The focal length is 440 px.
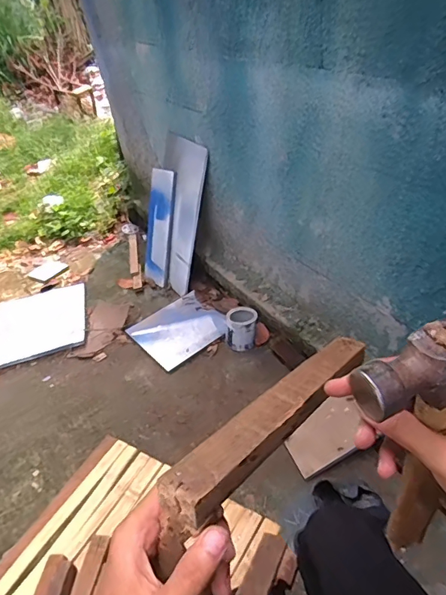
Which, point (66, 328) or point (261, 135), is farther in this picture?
point (66, 328)

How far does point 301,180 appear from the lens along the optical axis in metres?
1.26

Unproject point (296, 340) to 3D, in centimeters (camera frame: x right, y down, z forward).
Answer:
(26.1, 15.4, 155.6)

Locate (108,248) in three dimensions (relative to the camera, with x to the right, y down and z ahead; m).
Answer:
(-0.636, -0.271, 2.426)

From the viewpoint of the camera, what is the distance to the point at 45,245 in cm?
245.5

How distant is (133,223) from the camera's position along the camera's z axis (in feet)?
8.55

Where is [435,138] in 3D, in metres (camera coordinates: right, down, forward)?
(0.419, -0.313, 0.864)

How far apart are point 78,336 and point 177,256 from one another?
21.09 inches

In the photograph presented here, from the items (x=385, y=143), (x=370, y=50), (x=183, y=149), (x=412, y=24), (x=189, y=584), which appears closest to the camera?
(x=189, y=584)

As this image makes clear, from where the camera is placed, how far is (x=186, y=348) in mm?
1679

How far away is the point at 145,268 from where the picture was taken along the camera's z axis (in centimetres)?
209.2

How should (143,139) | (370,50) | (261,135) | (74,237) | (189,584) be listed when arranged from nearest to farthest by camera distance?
(189,584)
(370,50)
(261,135)
(143,139)
(74,237)

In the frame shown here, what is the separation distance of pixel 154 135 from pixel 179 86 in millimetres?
407

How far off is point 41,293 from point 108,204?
2.767 feet

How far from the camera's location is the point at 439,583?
39.37 inches

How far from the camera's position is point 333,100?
3.332 ft

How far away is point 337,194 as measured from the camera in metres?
1.17

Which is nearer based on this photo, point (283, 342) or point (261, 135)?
point (261, 135)

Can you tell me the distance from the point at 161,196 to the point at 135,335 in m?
0.61

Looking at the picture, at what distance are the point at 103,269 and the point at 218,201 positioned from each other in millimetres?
772

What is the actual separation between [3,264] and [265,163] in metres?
1.66

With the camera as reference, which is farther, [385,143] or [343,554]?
[385,143]

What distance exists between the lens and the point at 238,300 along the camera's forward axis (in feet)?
5.89
